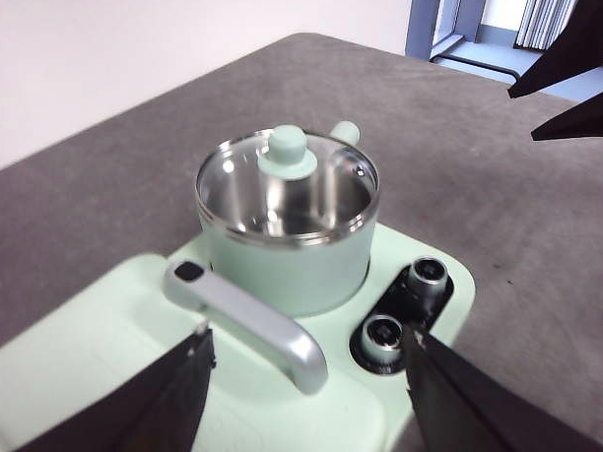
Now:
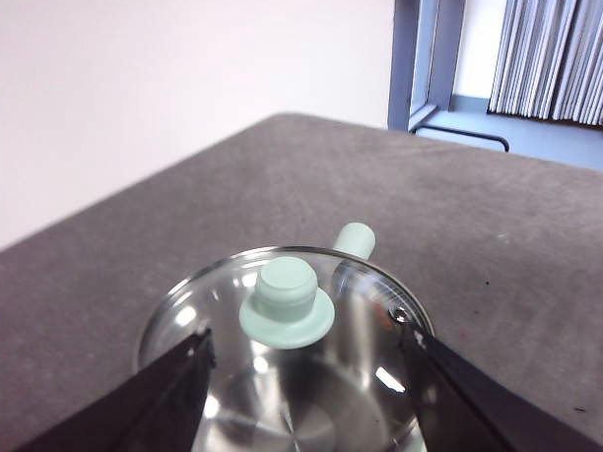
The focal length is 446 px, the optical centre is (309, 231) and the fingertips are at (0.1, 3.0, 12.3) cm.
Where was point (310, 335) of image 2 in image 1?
[300, 172]
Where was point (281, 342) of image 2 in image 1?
[282, 175]
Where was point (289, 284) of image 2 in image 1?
[289, 140]
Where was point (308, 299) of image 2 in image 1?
[300, 151]
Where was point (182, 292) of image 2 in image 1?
[226, 150]
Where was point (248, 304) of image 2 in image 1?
[264, 157]
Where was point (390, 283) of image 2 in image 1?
[357, 153]
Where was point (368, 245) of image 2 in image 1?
[355, 138]
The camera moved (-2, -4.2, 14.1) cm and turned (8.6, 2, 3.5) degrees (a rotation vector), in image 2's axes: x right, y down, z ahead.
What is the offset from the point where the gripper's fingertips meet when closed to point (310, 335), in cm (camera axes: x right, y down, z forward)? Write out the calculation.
Match in image 1: (300, 172)
Lens distortion: small
Corrected for the turn = (300, 172) rotated by (-8.6, -2, -3.5) degrees = (283, 240)
Shift in y = 240 − 335 = -95 px
Pixels from centre = 240 − 231 = 9 px
Depth = (focal length × move down − pixels from centre × move ahead) ÷ shift = (446 × (-4.2) − 9 × 14.1) ÷ (-95) = (-1873.2 − 126.9) ÷ (-95) = -2000.1 ÷ (-95) = 21.1 cm
Right of the camera = (x − centre x) × depth ÷ focal length = (310 − 309) × 21.1 ÷ 446 = 0.0 cm
Down from the camera = (y − centre y) × depth ÷ focal length = (335 − 231) × 21.1 ÷ 446 = 4.9 cm
From the fingertips = (right, down, depth) − fingertips = (0.0, 4.9, 21.1) − (0.1, 3.0, 12.3) = (-0.1, 1.9, 8.8) cm
Would closing now pinch that exact spot? no
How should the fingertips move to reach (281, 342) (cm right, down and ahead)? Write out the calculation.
Match in image 1: (282, 175)
Lens distortion: small
Corrected for the turn = (282, 175) rotated by (-8.6, -2, -3.5) degrees = (265, 244)
Shift in y = 244 − 342 = -98 px
Pixels from centre = 244 − 231 = 13 px
Depth = (focal length × move down − pixels from centre × move ahead) ÷ shift = (446 × (-4.2) − 13 × 14.1) ÷ (-98) = (-1873.2 − 183.3) ÷ (-98) = -2056.5 ÷ (-98) = 21.0 cm
Right of the camera = (x − centre x) × depth ÷ focal length = (281 − 309) × 21.0 ÷ 446 = -1.3 cm
Down from the camera = (y − centre y) × depth ÷ focal length = (342 − 231) × 21.0 ÷ 446 = 5.2 cm
From the fingertips = (right, down, depth) − fingertips = (-1.3, 5.2, 21.0) − (0.1, 3.0, 12.3) = (-1.4, 2.2, 8.7) cm
Would closing now pinch that exact spot? no
